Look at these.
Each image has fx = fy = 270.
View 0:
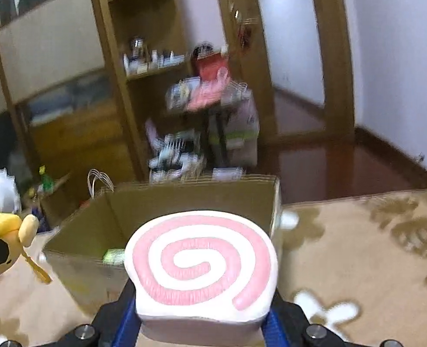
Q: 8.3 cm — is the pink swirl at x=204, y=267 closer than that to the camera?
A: No.
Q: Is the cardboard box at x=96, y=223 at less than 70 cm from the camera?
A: Yes.
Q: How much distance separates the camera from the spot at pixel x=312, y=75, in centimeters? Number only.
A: 182.8
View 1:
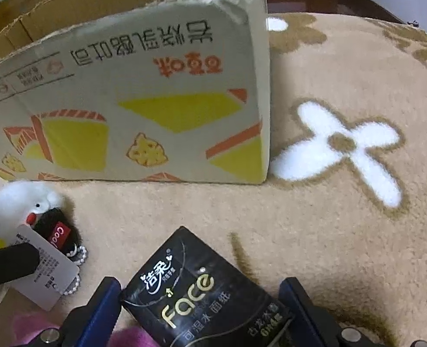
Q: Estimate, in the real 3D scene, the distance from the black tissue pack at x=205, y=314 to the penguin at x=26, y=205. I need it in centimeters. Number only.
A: 12.8
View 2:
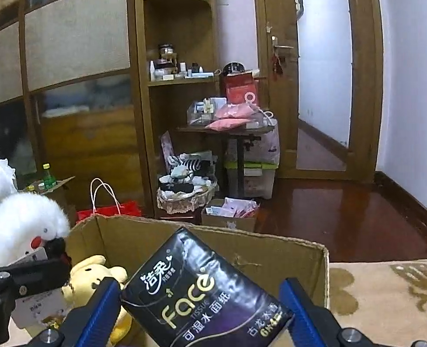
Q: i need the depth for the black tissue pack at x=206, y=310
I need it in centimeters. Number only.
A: 9.4
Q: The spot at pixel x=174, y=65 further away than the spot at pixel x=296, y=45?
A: No.
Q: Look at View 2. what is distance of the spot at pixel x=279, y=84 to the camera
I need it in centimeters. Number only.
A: 169.2
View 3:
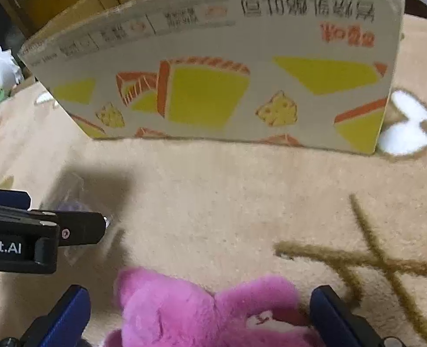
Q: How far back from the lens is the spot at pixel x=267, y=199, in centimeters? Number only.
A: 15.6
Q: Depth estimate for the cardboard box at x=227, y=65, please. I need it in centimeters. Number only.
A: 13.3
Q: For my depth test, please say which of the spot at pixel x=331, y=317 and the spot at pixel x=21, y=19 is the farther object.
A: spot at pixel x=21, y=19
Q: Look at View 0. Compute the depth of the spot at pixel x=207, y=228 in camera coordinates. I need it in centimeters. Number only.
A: 12.8
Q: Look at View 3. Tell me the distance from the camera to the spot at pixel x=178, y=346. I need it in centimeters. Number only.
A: 8.3
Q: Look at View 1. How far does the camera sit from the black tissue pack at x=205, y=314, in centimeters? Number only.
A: 9.3
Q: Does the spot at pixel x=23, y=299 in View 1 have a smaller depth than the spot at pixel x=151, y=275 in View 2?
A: No.
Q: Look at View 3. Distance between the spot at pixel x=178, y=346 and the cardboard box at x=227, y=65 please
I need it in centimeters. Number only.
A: 13.0
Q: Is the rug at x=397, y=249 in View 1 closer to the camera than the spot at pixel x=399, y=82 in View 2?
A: Yes.
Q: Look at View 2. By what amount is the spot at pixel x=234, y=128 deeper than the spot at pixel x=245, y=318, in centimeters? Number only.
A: 96.8
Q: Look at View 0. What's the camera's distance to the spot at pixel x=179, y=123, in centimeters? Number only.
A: 155.8
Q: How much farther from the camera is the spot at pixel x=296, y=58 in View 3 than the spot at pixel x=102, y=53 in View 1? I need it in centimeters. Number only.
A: 2.6
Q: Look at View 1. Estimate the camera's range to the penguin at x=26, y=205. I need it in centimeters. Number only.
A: 13.8
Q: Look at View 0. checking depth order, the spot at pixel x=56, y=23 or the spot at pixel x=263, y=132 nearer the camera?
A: spot at pixel x=56, y=23
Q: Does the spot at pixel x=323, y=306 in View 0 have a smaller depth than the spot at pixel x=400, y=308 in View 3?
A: No.
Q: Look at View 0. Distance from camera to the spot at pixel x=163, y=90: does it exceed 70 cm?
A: Yes.
